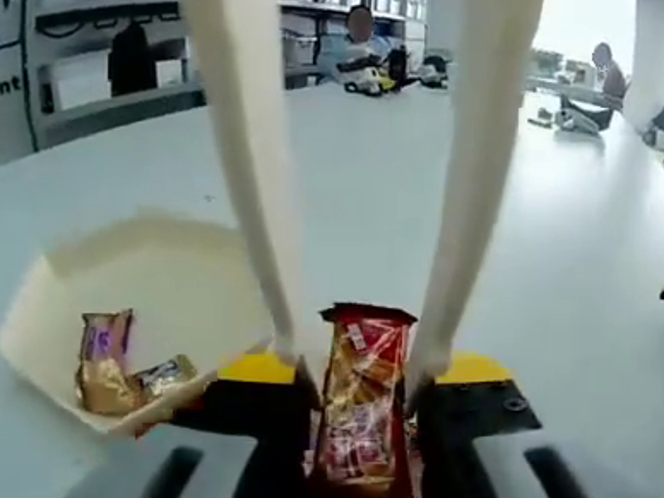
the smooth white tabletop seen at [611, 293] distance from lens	9.5 in
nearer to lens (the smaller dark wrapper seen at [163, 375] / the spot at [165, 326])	The smaller dark wrapper seen at [163, 375]
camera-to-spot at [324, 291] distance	10.6 in
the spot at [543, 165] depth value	20.3 in
